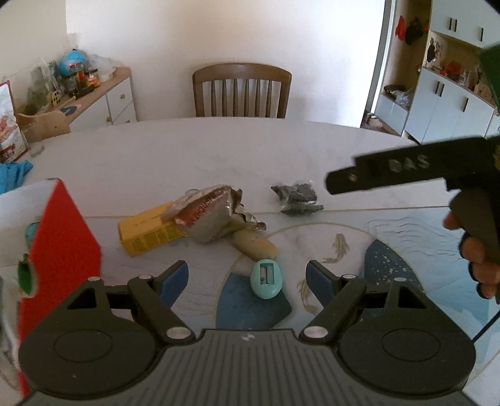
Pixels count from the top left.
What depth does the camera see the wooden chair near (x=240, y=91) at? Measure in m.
1.000 meters

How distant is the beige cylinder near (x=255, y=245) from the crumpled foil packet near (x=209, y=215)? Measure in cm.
5.8 centimeters

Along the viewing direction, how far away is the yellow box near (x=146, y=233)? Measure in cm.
22.5 centimeters

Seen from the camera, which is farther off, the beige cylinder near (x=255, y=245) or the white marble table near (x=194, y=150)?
The white marble table

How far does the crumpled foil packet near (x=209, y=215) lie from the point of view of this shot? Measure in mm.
216 millimeters

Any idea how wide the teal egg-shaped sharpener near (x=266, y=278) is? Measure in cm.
3.0 centimeters

